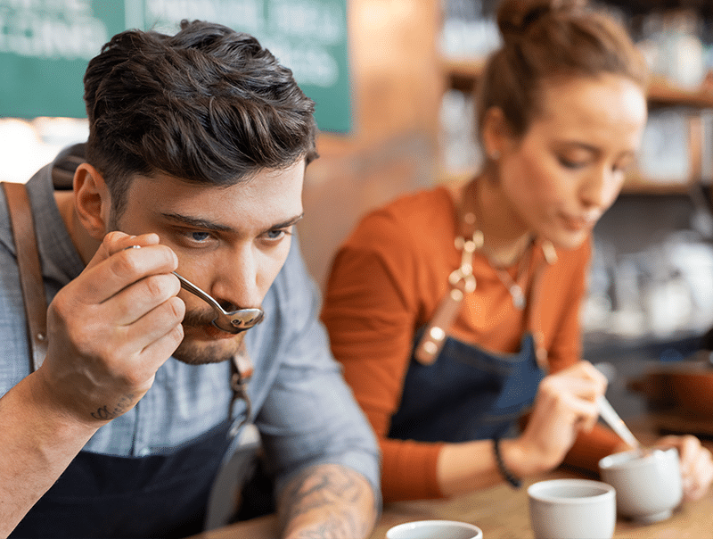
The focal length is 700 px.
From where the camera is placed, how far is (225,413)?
3.71 feet

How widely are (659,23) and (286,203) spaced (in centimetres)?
292

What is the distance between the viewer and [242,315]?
807mm

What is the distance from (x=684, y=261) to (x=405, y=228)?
2494 mm

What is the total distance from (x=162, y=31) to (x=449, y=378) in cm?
88

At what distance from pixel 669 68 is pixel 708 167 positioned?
19.5 inches

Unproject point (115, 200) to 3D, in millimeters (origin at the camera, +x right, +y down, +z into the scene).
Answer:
(-282, -81, 820)

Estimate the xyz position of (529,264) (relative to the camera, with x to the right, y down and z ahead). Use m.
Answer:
(0.39, -0.01, 1.59)

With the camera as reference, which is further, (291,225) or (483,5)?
(483,5)

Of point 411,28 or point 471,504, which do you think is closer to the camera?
point 471,504

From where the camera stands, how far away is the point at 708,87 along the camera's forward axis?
2992mm

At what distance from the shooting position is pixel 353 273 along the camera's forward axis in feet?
4.51

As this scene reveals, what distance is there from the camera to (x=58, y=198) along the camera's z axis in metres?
1.02

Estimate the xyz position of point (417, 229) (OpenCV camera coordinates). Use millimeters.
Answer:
(123, -80, 1414)

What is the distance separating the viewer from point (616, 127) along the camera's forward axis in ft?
4.26

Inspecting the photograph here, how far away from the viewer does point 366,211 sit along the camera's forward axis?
211cm

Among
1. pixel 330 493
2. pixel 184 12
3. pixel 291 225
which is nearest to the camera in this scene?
pixel 291 225

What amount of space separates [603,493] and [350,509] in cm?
36

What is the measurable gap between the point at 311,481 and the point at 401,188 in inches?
47.4

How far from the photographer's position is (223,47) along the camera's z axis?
811mm

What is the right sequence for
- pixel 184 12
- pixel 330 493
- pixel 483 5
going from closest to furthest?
pixel 330 493 → pixel 184 12 → pixel 483 5

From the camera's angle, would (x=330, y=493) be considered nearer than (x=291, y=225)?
No

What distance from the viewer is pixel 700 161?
3145 millimetres
